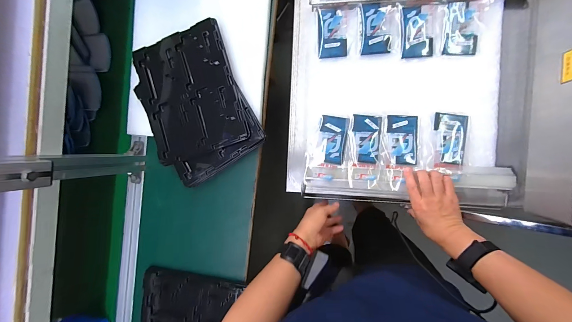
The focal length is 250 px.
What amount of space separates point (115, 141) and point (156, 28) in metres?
0.307

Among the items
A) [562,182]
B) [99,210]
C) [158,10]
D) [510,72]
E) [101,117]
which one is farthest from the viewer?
[99,210]

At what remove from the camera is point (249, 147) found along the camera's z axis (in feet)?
1.817

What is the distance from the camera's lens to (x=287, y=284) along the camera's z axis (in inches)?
17.10

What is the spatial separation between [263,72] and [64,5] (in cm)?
36.9

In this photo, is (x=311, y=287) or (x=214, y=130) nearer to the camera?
(x=311, y=287)

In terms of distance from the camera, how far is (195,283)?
603mm

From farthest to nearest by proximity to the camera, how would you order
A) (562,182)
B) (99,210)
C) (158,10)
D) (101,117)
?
(99,210), (101,117), (158,10), (562,182)

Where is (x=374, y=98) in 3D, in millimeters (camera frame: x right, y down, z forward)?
(191, -135, 549)

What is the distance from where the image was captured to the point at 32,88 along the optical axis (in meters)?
0.420

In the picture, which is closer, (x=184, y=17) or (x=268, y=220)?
(x=184, y=17)

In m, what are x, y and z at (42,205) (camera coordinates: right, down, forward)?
(-0.440, 0.081, 0.459)

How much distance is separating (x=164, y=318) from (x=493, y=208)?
0.791 metres

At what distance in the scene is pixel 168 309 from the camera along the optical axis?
61.9 centimetres

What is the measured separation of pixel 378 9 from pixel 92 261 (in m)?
1.012

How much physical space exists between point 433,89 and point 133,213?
768 millimetres

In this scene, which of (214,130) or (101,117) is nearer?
(214,130)

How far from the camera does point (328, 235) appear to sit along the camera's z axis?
57.4 cm

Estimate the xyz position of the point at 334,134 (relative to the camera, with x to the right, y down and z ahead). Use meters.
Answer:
(0.107, -0.057, 0.560)

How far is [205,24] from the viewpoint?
55.3 centimetres

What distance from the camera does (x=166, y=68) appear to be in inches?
22.53

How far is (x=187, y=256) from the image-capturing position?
627mm

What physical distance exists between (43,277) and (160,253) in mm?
213
